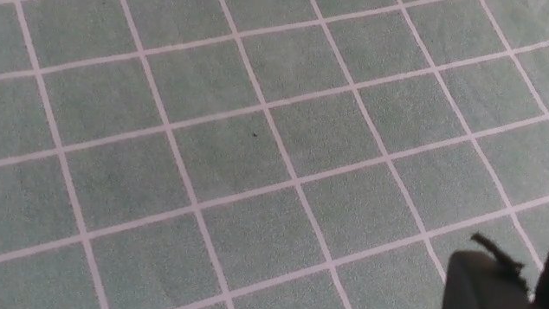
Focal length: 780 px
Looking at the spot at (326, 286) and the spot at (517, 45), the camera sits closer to the spot at (326, 286).
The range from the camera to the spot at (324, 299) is 337 mm.
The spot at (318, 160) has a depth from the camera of 366 mm.
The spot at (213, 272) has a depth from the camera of 327 mm.
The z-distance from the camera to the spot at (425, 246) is 362 mm.
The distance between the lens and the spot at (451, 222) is 371 mm.
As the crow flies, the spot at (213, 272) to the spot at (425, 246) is 100 mm.
